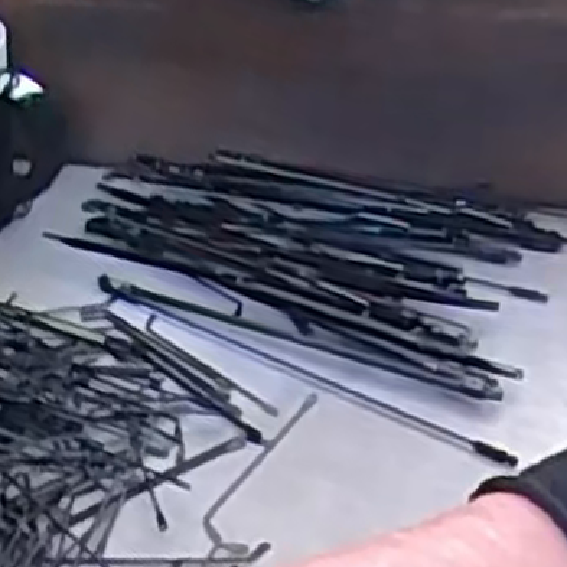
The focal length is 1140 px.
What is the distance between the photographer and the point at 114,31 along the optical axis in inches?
22.79

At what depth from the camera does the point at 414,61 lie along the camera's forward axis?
0.581 meters

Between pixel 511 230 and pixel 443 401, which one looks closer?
pixel 443 401

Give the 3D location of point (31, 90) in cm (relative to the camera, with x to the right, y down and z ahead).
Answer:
(-11.3, -8.7, 50.5)

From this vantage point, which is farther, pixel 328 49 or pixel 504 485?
pixel 328 49

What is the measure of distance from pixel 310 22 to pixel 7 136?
158mm

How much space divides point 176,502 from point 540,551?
0.145 m

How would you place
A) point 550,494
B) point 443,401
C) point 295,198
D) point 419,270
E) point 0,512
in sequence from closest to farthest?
point 550,494
point 0,512
point 443,401
point 419,270
point 295,198

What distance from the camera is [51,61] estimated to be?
0.591 metres

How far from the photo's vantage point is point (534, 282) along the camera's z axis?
52.1 cm

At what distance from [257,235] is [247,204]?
0.113ft

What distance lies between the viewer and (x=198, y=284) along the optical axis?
1.646 ft

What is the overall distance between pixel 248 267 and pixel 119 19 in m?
0.161

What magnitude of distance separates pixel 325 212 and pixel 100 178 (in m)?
0.125

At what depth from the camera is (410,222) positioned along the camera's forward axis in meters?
0.553

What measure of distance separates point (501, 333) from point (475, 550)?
0.215m

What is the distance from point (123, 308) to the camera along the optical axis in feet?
1.614

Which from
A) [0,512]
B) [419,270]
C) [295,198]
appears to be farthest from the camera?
[295,198]

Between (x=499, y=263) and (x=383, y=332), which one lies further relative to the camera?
(x=499, y=263)

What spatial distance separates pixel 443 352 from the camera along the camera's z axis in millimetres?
461

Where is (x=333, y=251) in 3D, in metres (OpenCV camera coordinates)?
(0.023, -0.015, 0.528)

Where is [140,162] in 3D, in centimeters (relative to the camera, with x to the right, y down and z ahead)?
(-7.6, -6.5, 60.2)

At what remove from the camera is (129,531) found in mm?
375
